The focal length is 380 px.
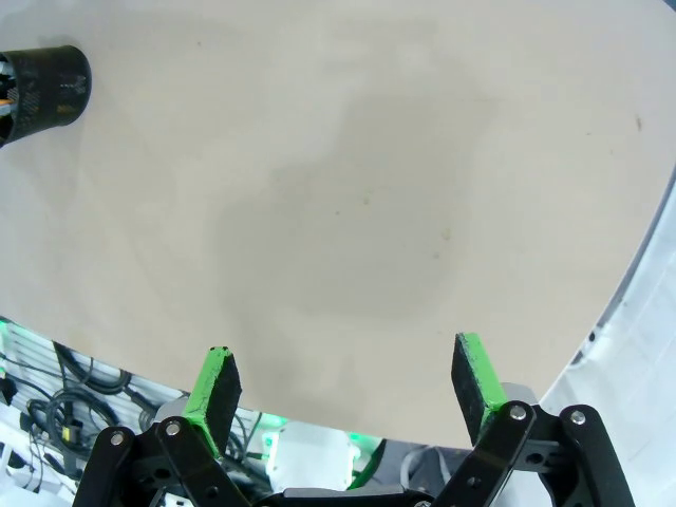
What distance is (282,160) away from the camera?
1.000 ft

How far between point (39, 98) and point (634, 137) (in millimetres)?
521

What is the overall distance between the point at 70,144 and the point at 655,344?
5.236 ft

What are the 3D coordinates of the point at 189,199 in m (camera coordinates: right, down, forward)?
(-0.133, -0.056, 0.321)

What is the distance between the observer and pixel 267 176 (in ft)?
1.022

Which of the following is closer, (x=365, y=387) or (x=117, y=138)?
(x=117, y=138)

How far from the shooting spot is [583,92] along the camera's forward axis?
26.3 cm

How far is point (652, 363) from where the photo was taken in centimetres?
98.8

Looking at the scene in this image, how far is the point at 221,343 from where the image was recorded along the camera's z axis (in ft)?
1.284

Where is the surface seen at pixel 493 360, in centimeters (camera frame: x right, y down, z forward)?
(17.0, 10.9, 39.1)

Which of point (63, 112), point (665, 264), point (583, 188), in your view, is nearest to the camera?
point (63, 112)

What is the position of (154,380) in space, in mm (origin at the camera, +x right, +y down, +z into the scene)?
(-230, 148, 425)

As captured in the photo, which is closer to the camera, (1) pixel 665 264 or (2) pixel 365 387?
(2) pixel 365 387

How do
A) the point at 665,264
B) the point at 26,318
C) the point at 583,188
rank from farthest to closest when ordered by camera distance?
1. the point at 665,264
2. the point at 26,318
3. the point at 583,188

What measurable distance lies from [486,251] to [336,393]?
0.225 m

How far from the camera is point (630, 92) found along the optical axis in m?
0.256

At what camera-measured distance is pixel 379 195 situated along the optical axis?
12.42 inches

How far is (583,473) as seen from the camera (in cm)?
6.8

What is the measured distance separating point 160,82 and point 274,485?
60.3 cm

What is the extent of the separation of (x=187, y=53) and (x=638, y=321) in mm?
1565

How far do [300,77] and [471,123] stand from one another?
0.141 metres

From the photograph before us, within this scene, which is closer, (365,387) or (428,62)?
(428,62)

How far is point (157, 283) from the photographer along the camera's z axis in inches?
14.24
